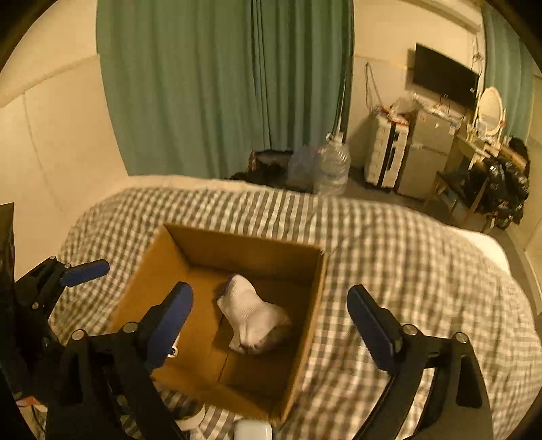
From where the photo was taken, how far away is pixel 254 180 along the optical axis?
180.4 centimetres

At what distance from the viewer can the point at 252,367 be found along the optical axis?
0.235 m

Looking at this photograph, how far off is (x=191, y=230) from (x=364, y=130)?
2.015 m

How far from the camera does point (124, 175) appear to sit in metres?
0.706

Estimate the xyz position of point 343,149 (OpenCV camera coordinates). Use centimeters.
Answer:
(54.7, -58.9, 142.9)

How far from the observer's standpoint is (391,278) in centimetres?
25.4

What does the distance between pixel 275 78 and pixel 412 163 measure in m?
1.457

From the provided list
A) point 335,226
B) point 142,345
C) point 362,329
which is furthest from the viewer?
point 335,226

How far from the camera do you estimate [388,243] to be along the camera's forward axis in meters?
0.277

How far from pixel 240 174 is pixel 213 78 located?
913 millimetres

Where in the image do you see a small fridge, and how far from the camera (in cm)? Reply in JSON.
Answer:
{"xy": [427, 156], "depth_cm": 131.1}

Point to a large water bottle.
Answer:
(332,166)

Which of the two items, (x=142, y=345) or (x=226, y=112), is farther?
(x=226, y=112)

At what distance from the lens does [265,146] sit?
2.137m

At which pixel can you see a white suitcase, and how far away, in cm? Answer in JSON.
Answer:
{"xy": [386, 156], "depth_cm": 145.9}

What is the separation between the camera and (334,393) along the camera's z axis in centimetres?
18.3

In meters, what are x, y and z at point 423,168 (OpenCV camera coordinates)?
(1.320, -0.505, 1.391)

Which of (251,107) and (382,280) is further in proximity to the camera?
(251,107)

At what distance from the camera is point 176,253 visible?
0.986 ft

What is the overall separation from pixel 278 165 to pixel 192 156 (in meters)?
0.938

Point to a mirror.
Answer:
(490,108)
